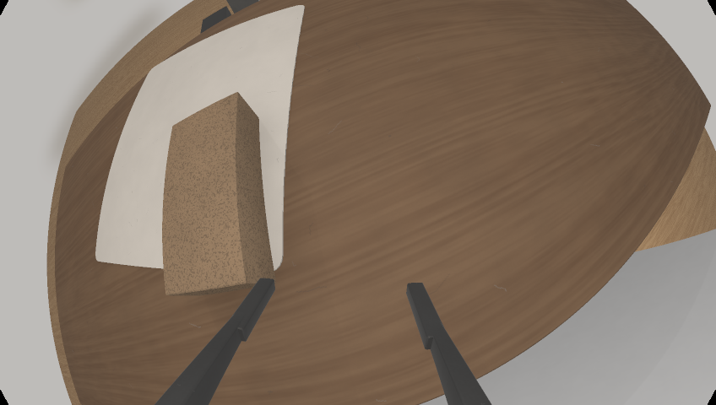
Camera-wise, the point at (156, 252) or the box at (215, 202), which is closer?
In this photo, of the point at (156, 252) and the box at (215, 202), the one closer to the camera is the box at (215, 202).

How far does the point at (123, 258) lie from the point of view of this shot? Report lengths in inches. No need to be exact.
Seen from the camera, the point at (123, 258) lies at a depth of 7 inches.

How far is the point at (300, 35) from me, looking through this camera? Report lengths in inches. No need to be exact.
Relative to the camera, the point at (300, 35) sits at a depth of 9 inches.

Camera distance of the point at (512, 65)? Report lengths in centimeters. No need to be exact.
The point at (512, 65) is at a depth of 18 centimeters.

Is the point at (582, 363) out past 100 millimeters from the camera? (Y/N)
Y.

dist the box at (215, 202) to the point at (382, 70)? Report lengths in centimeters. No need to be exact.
The straight-line distance between the box at (215, 202) and the point at (382, 70) is 17 centimeters.

